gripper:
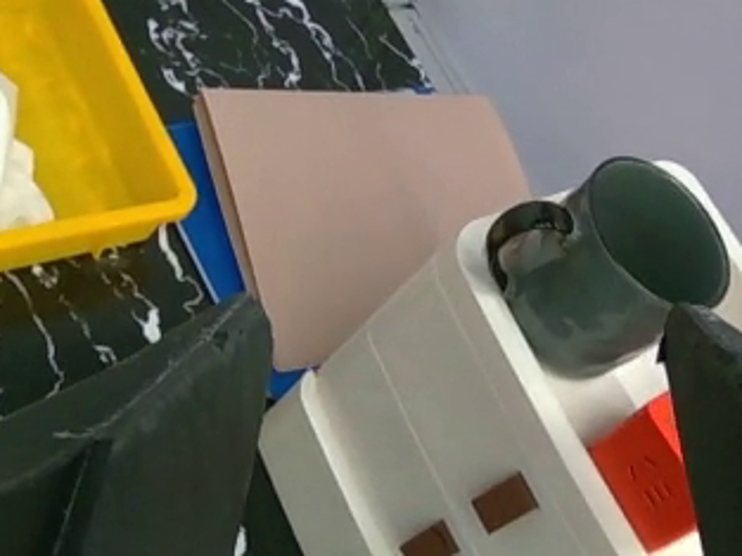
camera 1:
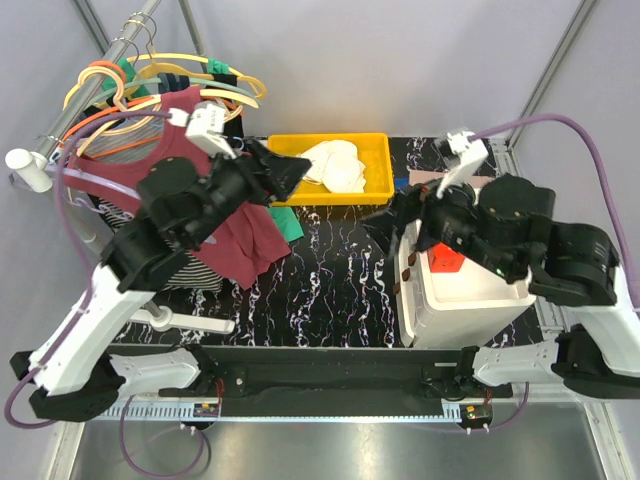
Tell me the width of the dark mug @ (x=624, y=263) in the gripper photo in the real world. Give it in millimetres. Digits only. 83
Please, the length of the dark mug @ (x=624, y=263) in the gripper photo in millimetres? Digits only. 117
